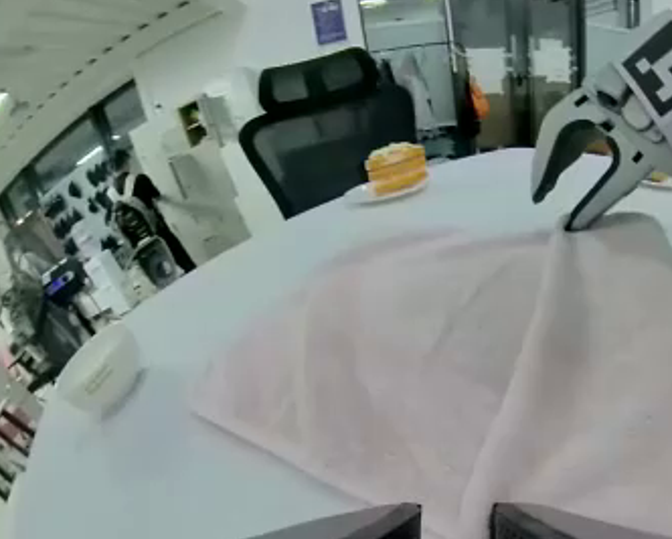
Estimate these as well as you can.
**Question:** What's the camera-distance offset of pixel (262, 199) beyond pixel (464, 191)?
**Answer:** approx. 287.7 centimetres

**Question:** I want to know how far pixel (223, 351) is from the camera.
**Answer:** approx. 28.7 centimetres

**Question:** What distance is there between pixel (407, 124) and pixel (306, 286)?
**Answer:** approx. 82.7 centimetres

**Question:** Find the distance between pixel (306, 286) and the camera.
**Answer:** approx. 33.5 centimetres

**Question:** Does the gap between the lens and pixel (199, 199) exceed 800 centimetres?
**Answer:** no

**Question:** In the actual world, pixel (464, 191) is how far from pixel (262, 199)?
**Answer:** approx. 308.6 centimetres

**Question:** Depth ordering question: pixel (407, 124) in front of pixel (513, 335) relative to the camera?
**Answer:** no

